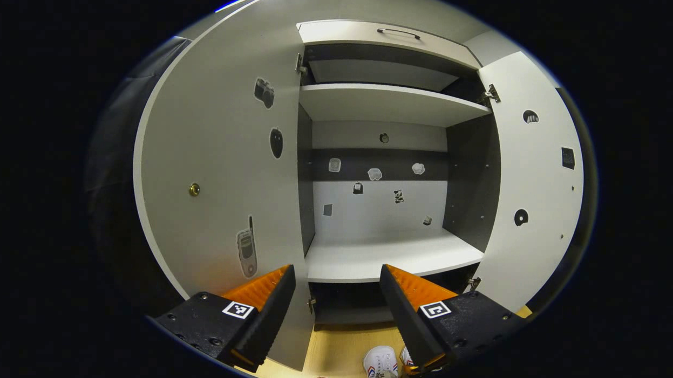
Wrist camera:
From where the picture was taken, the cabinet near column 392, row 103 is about 13.7in away.
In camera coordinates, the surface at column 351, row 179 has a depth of 20.8in.
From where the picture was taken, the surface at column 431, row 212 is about 21.3in away.
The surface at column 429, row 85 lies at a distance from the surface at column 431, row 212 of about 20.6in.
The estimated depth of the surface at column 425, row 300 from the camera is 3.0in.
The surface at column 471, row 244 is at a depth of 14.5in.
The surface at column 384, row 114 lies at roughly 16.7in from the camera.
